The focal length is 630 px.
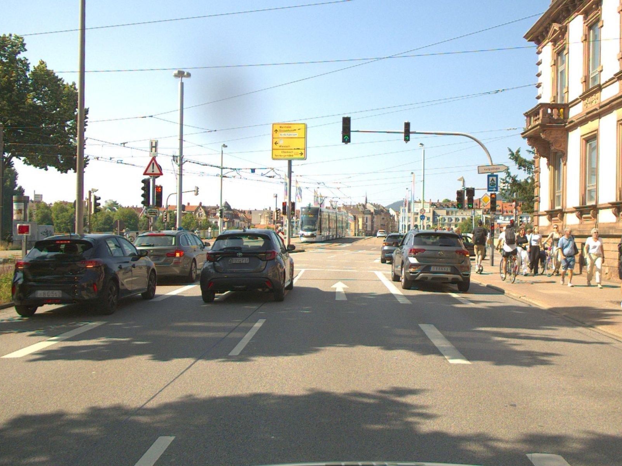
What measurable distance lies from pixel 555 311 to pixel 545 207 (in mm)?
15474

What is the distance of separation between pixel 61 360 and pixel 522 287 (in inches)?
507

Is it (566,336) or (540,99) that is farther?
(540,99)

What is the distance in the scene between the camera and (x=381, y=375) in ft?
21.8

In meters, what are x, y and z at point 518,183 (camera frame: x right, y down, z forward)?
(11.09, -2.53, 33.06)

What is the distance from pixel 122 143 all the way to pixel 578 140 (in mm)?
19173

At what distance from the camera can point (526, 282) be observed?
60.6ft

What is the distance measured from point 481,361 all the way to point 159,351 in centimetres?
403

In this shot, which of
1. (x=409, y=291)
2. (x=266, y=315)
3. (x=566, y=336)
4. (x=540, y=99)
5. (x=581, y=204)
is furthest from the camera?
(x=540, y=99)

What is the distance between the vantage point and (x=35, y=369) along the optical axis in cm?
712

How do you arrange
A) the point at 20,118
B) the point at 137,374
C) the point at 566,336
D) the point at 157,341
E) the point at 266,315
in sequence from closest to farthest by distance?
the point at 137,374 < the point at 157,341 < the point at 566,336 < the point at 266,315 < the point at 20,118

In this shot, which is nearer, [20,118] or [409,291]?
[409,291]

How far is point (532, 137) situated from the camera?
26047 mm

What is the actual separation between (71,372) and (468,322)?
20.9 feet

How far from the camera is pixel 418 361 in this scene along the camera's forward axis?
24.2 ft

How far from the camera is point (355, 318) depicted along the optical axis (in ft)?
35.5

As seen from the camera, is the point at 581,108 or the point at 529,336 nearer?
the point at 529,336

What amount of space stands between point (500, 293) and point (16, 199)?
58.7 meters

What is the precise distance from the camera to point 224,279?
41.0 feet

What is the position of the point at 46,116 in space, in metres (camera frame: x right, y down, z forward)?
(-16.64, -7.00, 40.37)

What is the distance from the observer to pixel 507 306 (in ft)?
42.9

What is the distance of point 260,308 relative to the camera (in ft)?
39.2

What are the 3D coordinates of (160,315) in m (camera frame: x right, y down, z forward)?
(-2.69, 1.41, 11.36)
